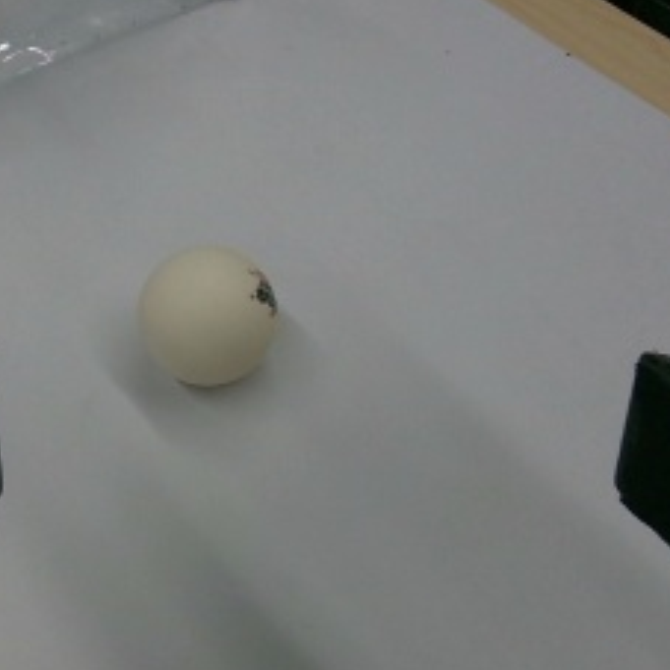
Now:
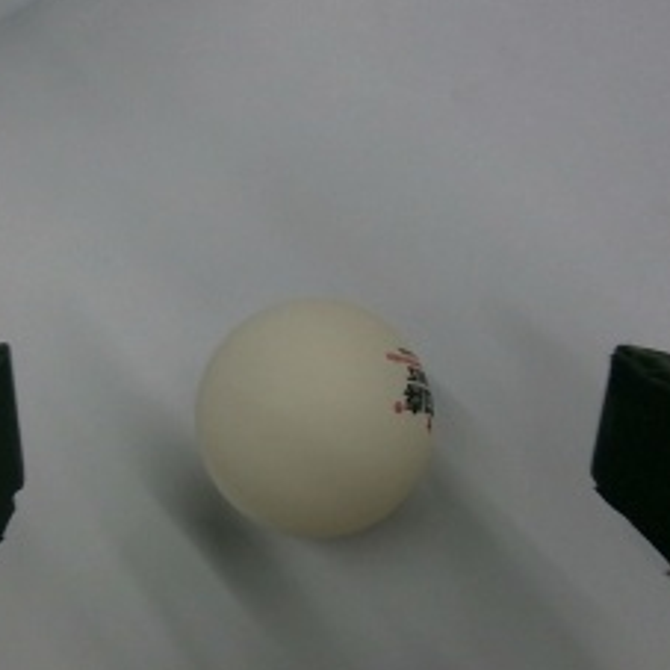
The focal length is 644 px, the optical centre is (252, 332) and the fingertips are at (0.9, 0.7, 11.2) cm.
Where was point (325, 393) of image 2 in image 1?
[211, 287]
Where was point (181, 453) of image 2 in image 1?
[129, 341]
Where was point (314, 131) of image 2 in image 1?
[221, 164]
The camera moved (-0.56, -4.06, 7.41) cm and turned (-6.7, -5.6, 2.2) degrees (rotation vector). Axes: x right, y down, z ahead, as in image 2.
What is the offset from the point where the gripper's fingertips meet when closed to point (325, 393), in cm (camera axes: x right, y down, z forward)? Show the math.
Same point in image 1: (211, 287)
Lens distortion: small
Without the rotation = (211, 287) rotated by (6.7, 5.6, -2.2) degrees = (271, 211)
Parallax in y = 211 - 393 = -182 px
Pixels from centre = 211 - 332 = -121 px
Depth = (focal length * move down - pixels from centre * move ahead) / parallax = (644 * (-4.06) - (-121) * 7.41) / (-182) = (-2614.64 - (-896.61)) / (-182) = -1718.03 / (-182) = 9.4 cm
Right of the camera = (x - centre x) * depth / focal length = (325 - 252) * 9.4 / 644 = 1.1 cm
Down from the camera = (y - centre y) * depth / focal length = (393 - 332) * 9.4 / 644 = 0.9 cm
From the fingertips = (right, down, depth) - fingertips = (1.1, 0.9, 9.4) - (0.9, 0.7, 11.2) = (0.2, 0.2, -1.8) cm
Would closing now pinch that exact spot? yes
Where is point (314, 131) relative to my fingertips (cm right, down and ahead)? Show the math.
Same point in image 1: (221, 164)
Lens distortion: small
Without the rotation = (221, 164) rotated by (6.7, 5.6, -2.2) degrees = (276, 81)
Parallax in y = 81 - 131 = -50 px
Pixels from centre = 81 - 332 = -251 px
Depth = (focal length * move down - pixels from centre * move ahead) / parallax = (644 * (-4.06) - (-251) * 7.41) / (-50) = (-2614.64 - (-1859.91)) / (-50) = -754.73 / (-50) = 15.1 cm
Right of the camera = (x - centre x) * depth / focal length = (314 - 252) * 15.1 / 644 = 1.5 cm
Down from the camera = (y - centre y) * depth / focal length = (131 - 332) * 15.1 / 644 = -4.7 cm
From the fingertips = (right, down, depth) - fingertips = (1.5, -4.7, 15.1) - (0.9, 0.7, 11.2) = (0.6, -5.4, 3.9) cm
Would closing now pinch that exact spot? no
